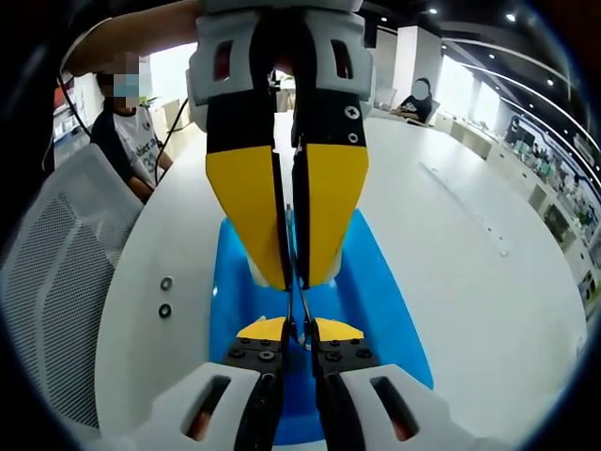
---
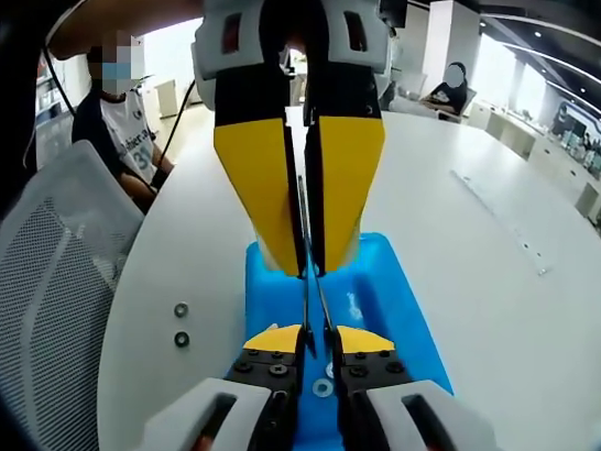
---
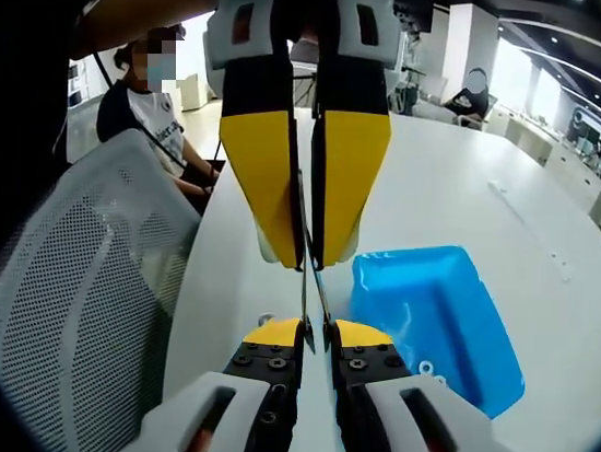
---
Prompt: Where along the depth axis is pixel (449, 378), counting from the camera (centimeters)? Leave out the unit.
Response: 14.1

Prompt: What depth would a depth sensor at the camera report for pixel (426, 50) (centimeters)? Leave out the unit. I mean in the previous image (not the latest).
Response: 273.3

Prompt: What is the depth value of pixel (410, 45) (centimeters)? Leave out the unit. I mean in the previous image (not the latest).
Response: 275.6

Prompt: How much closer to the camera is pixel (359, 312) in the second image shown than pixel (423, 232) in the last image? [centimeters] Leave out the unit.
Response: 8.6

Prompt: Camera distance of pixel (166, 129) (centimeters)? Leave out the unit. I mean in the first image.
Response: 281.3

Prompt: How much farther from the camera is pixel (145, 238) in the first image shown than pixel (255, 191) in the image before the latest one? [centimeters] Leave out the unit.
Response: 14.1

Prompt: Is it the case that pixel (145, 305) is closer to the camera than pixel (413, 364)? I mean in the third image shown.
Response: No.

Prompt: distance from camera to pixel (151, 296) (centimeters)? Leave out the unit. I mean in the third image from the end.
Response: 15.1

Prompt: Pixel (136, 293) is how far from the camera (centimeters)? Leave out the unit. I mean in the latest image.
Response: 18.6

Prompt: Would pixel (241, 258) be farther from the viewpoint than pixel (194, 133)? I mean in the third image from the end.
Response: No.

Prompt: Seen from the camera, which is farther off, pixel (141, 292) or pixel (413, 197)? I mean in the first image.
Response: pixel (413, 197)

